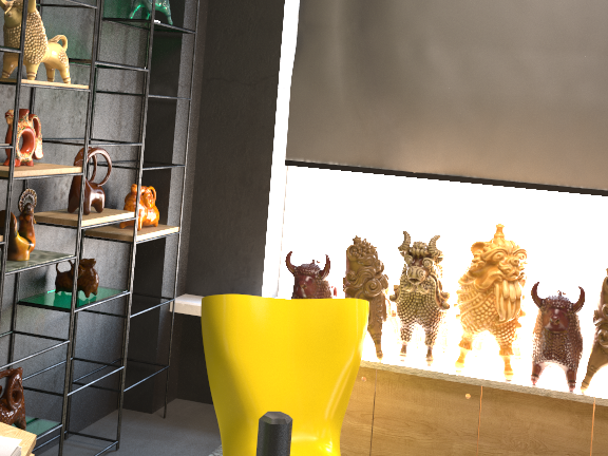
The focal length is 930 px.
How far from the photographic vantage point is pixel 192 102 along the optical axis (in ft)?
16.1

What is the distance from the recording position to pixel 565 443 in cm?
402

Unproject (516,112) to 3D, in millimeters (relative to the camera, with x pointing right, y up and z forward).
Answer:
(1036, 561, 4521)

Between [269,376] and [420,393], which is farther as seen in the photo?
[420,393]

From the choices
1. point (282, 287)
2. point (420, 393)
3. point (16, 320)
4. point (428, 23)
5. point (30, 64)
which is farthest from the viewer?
point (282, 287)

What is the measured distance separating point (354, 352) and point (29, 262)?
4.16 ft

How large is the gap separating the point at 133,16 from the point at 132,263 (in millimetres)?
1229

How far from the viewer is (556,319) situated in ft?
12.7

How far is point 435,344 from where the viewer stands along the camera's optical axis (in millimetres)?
4194

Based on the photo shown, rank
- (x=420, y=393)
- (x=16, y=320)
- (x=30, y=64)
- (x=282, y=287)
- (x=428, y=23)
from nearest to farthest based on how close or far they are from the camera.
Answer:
(x=30, y=64)
(x=16, y=320)
(x=420, y=393)
(x=428, y=23)
(x=282, y=287)

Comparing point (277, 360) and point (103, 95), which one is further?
point (103, 95)

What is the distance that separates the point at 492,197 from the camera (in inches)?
192

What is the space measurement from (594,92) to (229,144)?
188cm

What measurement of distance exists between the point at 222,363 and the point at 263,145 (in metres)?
1.68

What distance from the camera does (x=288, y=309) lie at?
143 inches

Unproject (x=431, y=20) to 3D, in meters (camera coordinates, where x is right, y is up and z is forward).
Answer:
(0.64, 1.03, 4.59)

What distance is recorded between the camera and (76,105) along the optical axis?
4.14 meters

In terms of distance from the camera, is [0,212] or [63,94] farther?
[63,94]

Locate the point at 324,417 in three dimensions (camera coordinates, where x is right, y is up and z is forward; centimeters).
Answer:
(8, -69, 356)

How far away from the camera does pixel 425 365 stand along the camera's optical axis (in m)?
4.19

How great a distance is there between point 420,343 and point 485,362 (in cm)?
32

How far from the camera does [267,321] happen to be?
3.59 m

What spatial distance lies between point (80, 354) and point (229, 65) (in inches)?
64.7
